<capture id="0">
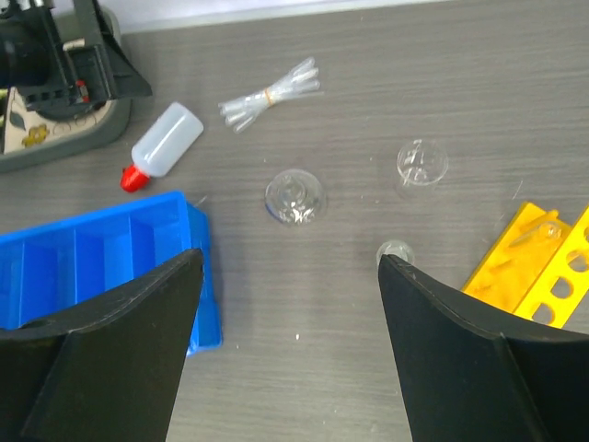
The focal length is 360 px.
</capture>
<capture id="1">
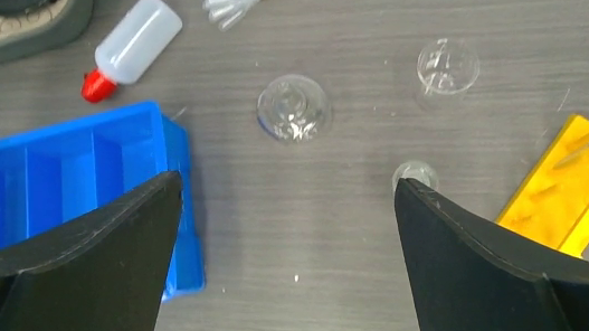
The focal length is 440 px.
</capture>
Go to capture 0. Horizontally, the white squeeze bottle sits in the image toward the left.
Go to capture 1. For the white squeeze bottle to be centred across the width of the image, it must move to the right.
